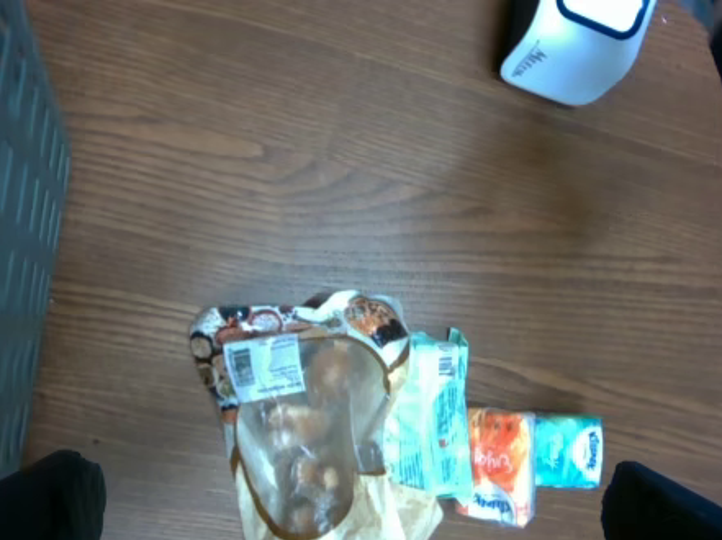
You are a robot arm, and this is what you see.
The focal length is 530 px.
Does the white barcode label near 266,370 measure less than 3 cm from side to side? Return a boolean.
False

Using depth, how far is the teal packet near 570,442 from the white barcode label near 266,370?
23.7 cm.

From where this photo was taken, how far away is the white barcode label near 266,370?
33.7 cm.

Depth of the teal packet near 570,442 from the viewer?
40.0 cm.

